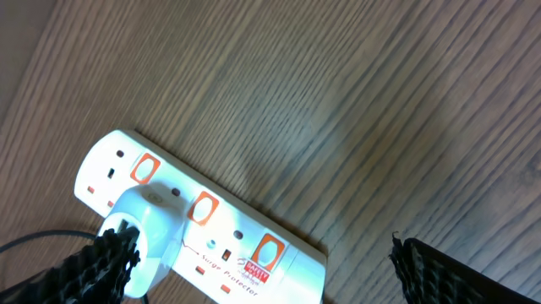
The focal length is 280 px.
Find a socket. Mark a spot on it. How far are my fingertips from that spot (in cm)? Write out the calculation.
Where the fingertips would meet: at (267, 251), depth: about 9.5 cm
Socket: at (245, 260), depth: about 18.7 cm
Forward = object depth - fingertip depth = 18.7 - 9.5 = 9.2 cm
Right of the fingertips: about -1.5 cm
Down from the fingertips: about 4.0 cm
Distance = sqrt(forward^2 + right^2 + down^2) = sqrt(9.2^2 + (-1.5)^2 + 4.0^2) = 10.1 cm
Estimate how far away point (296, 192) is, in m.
0.20
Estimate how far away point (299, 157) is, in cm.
20.1
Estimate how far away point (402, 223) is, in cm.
18.6
